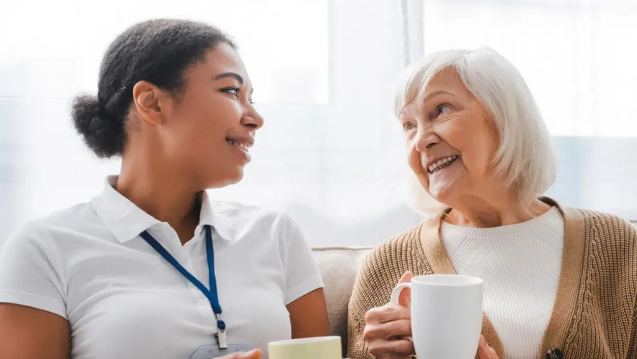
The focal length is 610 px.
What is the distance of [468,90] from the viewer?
1.30 m

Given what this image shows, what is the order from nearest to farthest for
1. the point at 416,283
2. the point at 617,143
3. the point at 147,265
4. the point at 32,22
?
1. the point at 416,283
2. the point at 147,265
3. the point at 32,22
4. the point at 617,143

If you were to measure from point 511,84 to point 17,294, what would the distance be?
1.05 meters

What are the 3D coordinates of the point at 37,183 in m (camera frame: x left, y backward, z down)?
(0.76, -1.65, 0.01)

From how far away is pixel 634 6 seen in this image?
2194 millimetres

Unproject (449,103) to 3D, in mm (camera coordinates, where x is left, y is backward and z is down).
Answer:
(-281, -1296, -163)

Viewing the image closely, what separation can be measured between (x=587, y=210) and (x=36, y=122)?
1.42 m

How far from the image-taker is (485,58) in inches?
52.7

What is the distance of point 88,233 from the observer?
109 centimetres

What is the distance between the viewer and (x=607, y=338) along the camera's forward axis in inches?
46.8

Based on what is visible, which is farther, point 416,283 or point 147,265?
point 147,265

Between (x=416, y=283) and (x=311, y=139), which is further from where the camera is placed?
(x=311, y=139)

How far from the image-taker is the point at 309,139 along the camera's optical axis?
1.85m

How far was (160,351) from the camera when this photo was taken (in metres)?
1.01

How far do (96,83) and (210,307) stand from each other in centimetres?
94

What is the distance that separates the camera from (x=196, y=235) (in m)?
1.16

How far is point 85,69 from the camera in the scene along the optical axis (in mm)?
1684

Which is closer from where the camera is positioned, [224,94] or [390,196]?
[224,94]

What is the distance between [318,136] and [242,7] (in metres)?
0.44

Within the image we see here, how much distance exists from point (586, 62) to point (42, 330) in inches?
76.3

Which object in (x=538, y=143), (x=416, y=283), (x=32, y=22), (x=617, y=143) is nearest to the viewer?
(x=416, y=283)

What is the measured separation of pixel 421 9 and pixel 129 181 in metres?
1.18

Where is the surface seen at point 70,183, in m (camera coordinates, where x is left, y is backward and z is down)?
(0.69, -1.68, 0.01)
